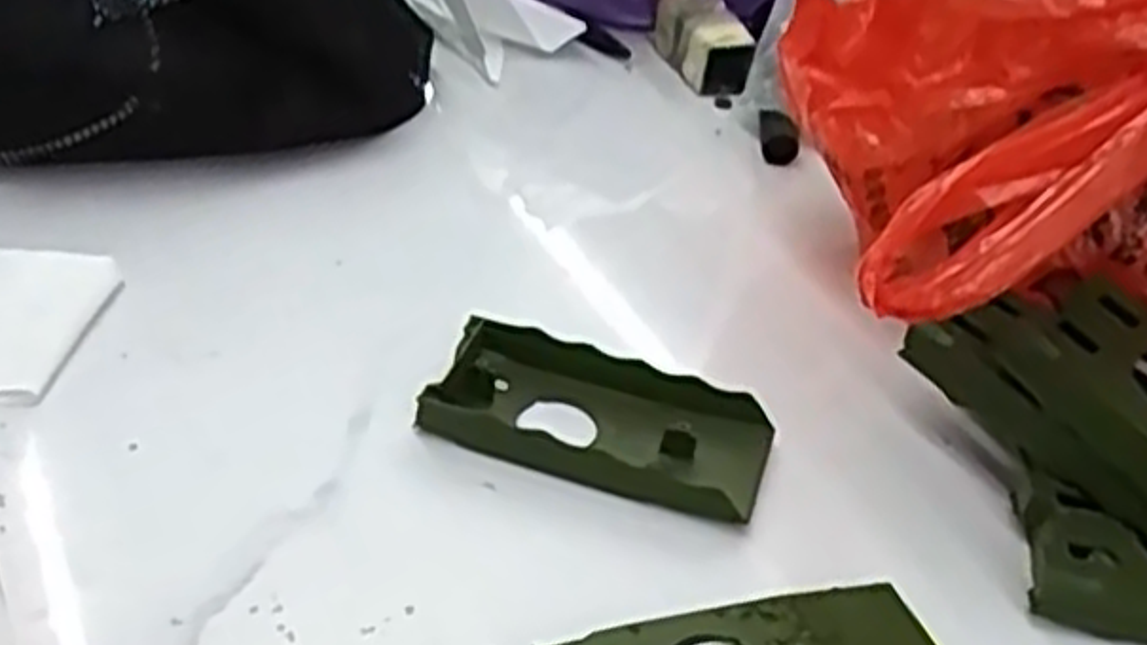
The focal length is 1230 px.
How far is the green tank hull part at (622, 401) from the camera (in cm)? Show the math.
Edges: (430, 384), (761, 483)
Physical size ≈ 10.8 cm
Size in pixels = √((761 - 430)² + (483 - 384)²) = 345 px
Depth = focal length · physical size / size in pixels = 1230 · 10.8 / 345 = 38.5 cm
